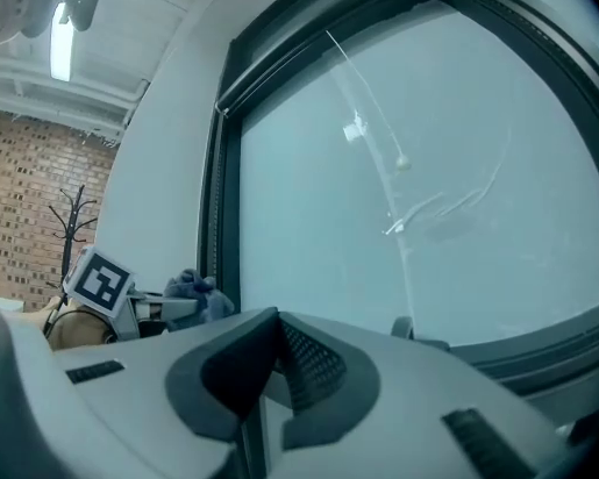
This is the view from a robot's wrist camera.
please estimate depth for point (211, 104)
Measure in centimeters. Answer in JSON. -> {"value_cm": 53.7}
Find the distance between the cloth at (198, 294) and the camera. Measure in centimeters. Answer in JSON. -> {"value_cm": 25.4}
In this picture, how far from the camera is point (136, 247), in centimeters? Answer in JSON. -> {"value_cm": 31.4}
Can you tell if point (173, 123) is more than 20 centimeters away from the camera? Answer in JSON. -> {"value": true}
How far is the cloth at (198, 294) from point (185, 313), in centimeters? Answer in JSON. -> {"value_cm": 3.7}
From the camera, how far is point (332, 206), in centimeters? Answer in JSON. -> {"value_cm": 32.8}
